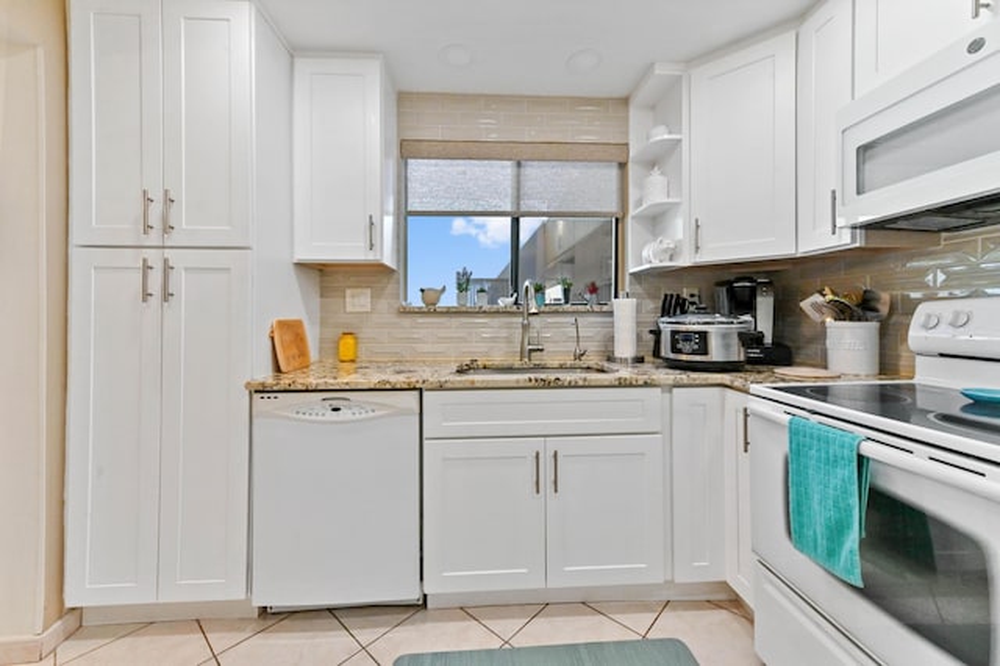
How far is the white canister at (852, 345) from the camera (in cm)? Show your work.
Edges: (825, 347), (880, 347)
True size ≈ 20.6 cm
Apparent size = 880 − 825 = 55 px
Focal length ≈ 450 px
Distance from the camera = focal length × true size / apparent size = 450 × 20.6 / 55 = 168.5 cm
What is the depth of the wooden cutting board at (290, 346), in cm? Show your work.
Edges: (284, 318), (296, 372)
True size ≈ 23.5 cm
Apparent size = √((296 − 284)² + (372 − 318)²) = 55 px
Distance from the camera = focal length × true size / apparent size = 450 × 23.5 / 55 = 192.3 cm
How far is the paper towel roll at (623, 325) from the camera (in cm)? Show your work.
Edges: (624, 297), (625, 360)
True size ≈ 31.2 cm
Apparent size = √((625 − 624)² + (360 − 297)²) = 63 px
Distance from the camera = focal length × true size / apparent size = 450 × 31.2 / 63 = 222.9 cm
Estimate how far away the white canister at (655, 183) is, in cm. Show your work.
Edges: (655, 166), (655, 203)
True size ≈ 18.5 cm
Apparent size = 203 − 166 = 37 px
Distance from the camera = focal length × true size / apparent size = 450 × 18.5 / 37 = 225.0 cm
